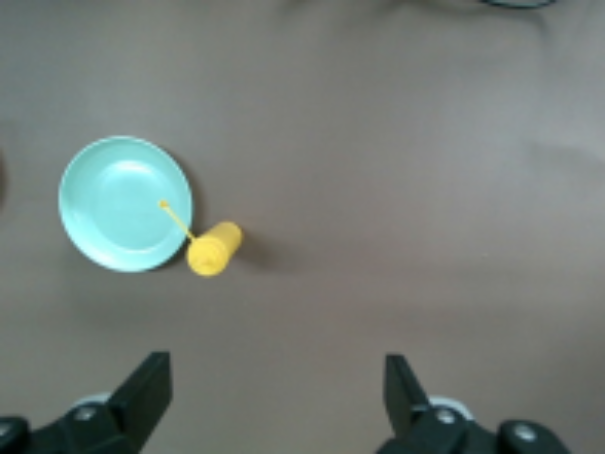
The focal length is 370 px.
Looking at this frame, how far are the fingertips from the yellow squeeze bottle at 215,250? 26.8 centimeters
